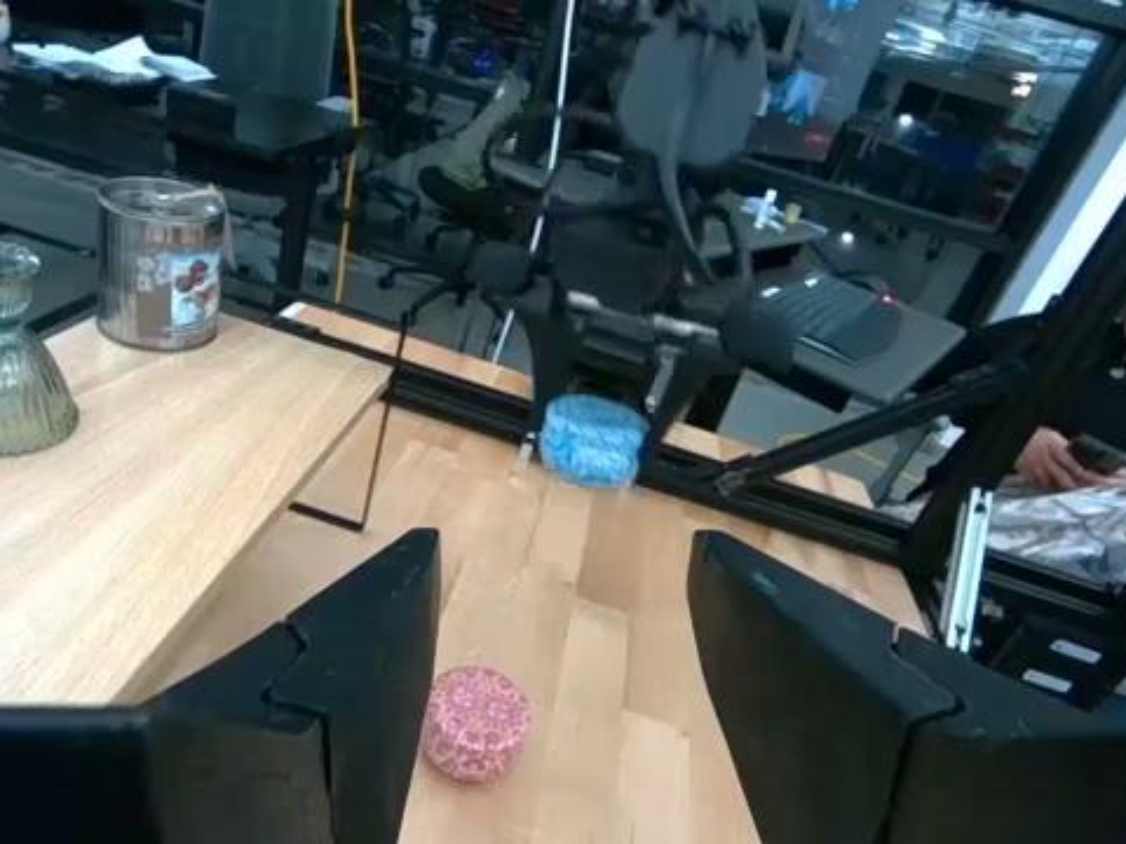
Teleop here, how wide is the blue patterned holder located at [592, 437] so I can set the jaws? Roughly is fine. I'd estimate 6 centimeters.
What distance is the pink holder located at [477, 716] from the camera at? Roughly is fine. About 44 centimeters.
Not the pixel distance, the real one: how far is the pink holder located at [477, 716] from the blue patterned holder located at [592, 437]? Roughly is fine. Estimated: 18 centimeters.
